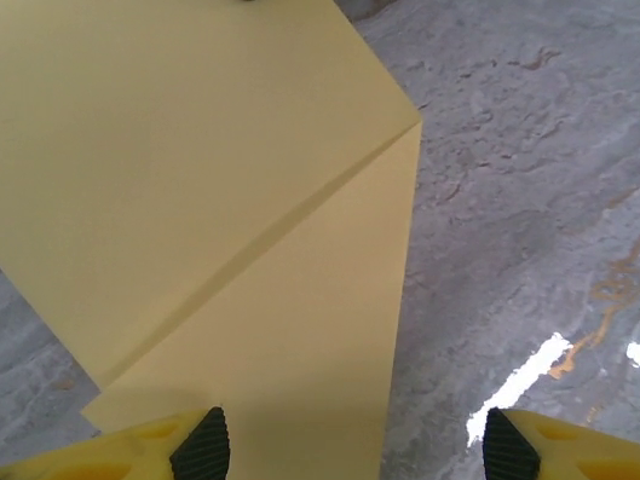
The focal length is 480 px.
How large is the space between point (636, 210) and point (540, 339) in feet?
0.158

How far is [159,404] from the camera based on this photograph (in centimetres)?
10.8

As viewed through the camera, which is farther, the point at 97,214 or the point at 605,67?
the point at 605,67

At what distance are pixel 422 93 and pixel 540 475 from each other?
0.341 feet

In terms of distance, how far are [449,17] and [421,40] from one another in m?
0.011

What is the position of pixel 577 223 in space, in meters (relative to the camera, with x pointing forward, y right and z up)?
(0.132, 0.074, 0.005)

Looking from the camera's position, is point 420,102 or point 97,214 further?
point 420,102

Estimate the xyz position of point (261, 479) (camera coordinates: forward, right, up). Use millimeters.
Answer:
(112, -14, -57)

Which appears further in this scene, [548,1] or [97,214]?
[548,1]

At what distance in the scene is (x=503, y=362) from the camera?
0.414ft

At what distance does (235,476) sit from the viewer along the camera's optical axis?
4.37 inches

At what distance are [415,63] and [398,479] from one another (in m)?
0.115

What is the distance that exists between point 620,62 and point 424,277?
0.293 feet

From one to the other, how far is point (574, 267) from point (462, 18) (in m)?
0.079

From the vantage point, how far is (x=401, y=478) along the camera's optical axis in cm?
12.2

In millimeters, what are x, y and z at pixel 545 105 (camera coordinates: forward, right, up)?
(136, 66, 39)

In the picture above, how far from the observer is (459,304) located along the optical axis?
0.128m

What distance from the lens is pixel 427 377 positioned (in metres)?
0.125

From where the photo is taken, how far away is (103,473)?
71 millimetres

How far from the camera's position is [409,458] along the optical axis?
0.122 metres

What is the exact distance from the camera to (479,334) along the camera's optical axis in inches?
5.00
